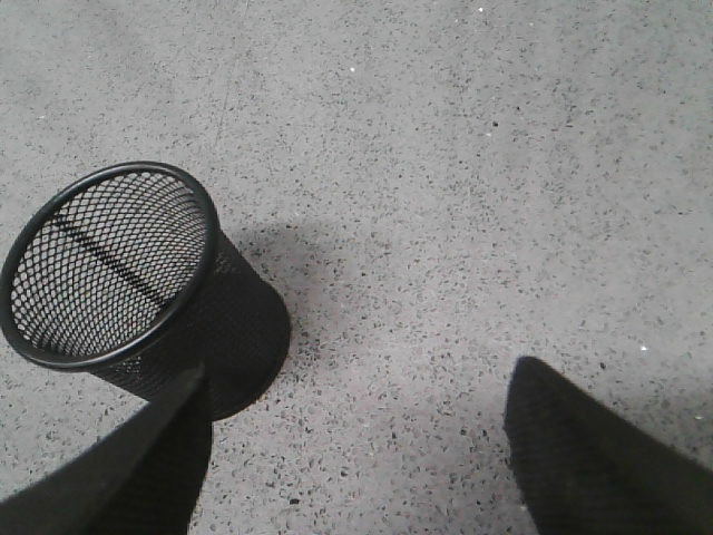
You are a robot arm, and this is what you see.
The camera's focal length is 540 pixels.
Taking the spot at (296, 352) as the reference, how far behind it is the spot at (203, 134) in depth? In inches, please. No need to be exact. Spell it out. Four inches.
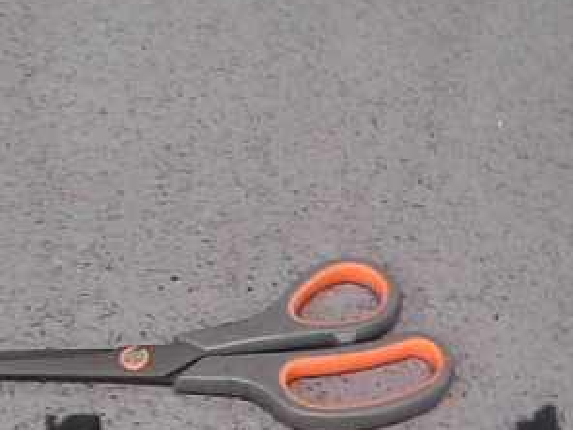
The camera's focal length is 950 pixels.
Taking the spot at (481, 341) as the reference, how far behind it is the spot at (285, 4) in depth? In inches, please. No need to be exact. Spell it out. Six inches.
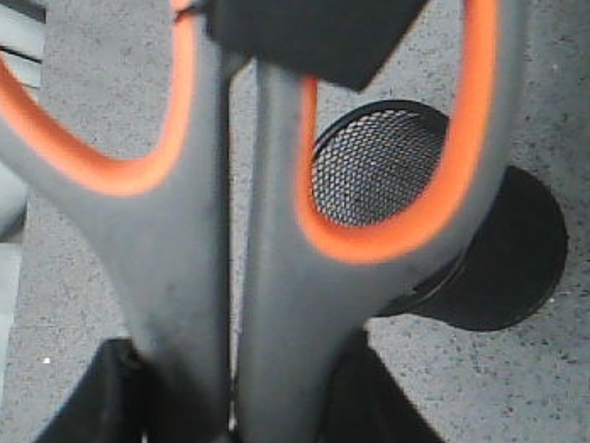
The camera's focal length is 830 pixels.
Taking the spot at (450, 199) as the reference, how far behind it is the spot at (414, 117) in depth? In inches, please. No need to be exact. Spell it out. Ten inches.
